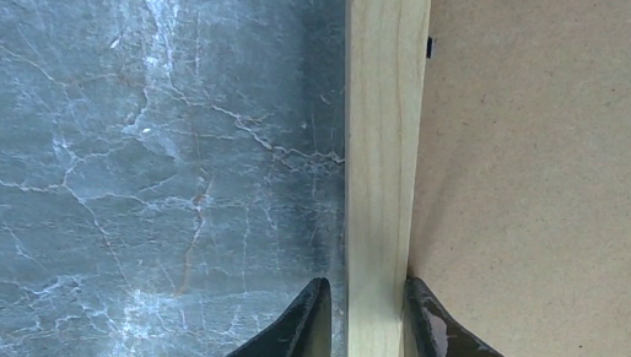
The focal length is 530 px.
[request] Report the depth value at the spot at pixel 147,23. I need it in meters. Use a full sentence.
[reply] The spot at pixel 147,23 appears at a camera distance of 0.119 m.
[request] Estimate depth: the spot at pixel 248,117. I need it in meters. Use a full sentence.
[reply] The spot at pixel 248,117 lies at roughly 0.130 m from the camera.
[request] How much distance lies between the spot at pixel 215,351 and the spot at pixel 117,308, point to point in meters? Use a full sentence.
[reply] Between the spot at pixel 215,351 and the spot at pixel 117,308, the distance is 0.033 m.
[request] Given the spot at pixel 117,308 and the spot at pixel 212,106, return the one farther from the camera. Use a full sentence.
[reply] Ranking the spot at pixel 117,308 and the spot at pixel 212,106 by depth, the farther comes out as the spot at pixel 117,308.
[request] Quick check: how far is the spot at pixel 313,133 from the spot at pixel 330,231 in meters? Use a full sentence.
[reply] The vector from the spot at pixel 313,133 to the spot at pixel 330,231 has a length of 0.030 m.
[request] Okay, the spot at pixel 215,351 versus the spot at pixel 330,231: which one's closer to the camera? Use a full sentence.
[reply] Of the spot at pixel 330,231 and the spot at pixel 215,351, the one nearer the lens is the spot at pixel 330,231.
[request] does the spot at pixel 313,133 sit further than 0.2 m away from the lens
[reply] No
